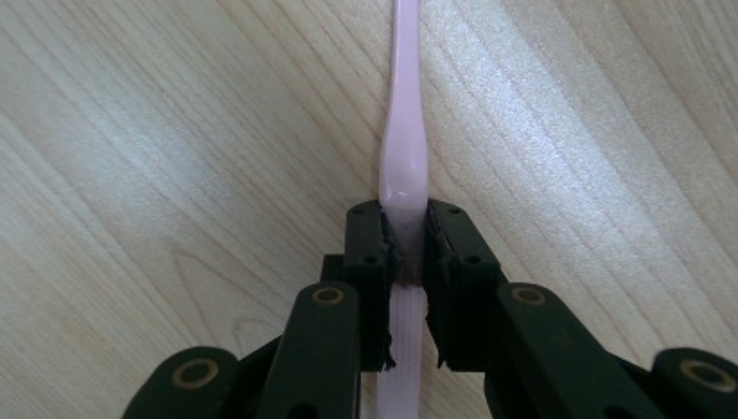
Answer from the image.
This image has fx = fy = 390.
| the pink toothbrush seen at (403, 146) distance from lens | 3.4 inches |
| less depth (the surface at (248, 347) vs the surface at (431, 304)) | the surface at (431, 304) |
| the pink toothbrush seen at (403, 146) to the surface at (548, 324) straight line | 1.8 inches |
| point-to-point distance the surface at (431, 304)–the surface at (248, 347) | 2.7 inches |
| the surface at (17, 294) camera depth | 4.8 inches |
